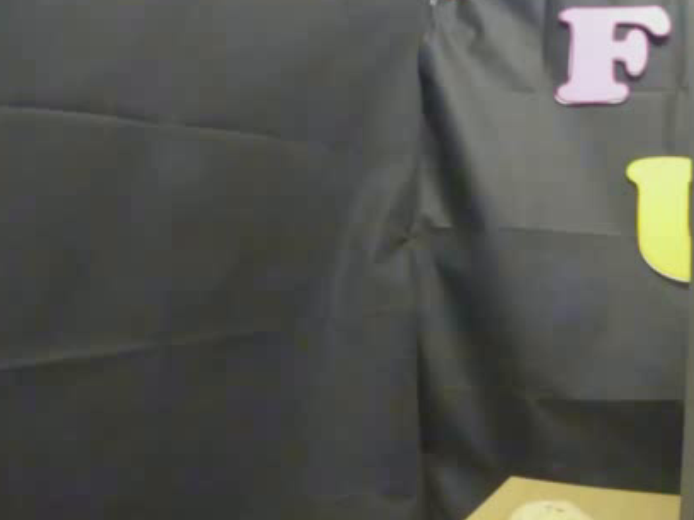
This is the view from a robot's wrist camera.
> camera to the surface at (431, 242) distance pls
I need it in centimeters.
145
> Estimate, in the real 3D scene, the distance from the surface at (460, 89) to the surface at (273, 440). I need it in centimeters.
115
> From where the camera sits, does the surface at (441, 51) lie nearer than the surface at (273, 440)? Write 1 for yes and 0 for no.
0
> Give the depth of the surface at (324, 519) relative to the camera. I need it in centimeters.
114
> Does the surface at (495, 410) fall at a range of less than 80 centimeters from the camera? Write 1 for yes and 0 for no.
0
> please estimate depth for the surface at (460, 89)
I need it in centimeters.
149
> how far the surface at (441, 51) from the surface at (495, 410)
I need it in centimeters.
118
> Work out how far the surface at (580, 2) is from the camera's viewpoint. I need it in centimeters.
139
